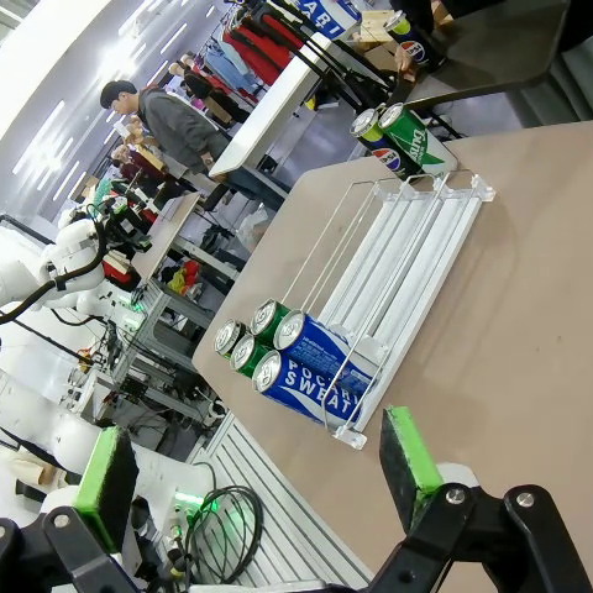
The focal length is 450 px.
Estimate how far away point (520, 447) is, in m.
0.348
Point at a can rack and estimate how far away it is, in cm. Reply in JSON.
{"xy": [379, 302], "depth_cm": 61.9}
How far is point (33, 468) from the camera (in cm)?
272.5
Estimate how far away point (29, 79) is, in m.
3.217
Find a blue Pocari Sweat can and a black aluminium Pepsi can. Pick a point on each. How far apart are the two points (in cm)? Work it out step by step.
Blue Pocari Sweat can: at (303, 339), depth: about 48.4 cm
Black aluminium Pepsi can: at (366, 130), depth: about 64.8 cm
Gap across the image: about 32.6 cm
Depth gap = 64.8 - 48.4 = 16.4 cm
Straight-line distance = sqrt(gap across the image^2 + depth gap^2) = sqrt(32.6^2 + 16.4^2) = 36.5 cm
